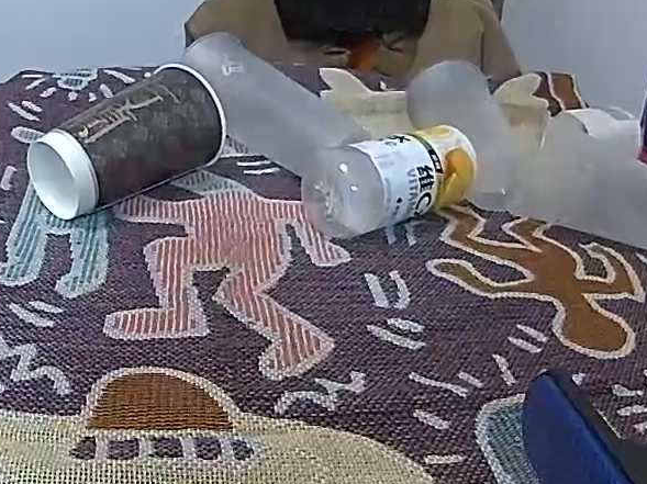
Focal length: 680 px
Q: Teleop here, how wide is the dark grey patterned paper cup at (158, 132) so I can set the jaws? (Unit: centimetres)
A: Approximately 7.0 centimetres
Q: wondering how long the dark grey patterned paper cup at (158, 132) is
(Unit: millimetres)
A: Approximately 152 millimetres
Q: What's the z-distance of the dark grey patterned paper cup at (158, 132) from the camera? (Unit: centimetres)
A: Approximately 48.0 centimetres
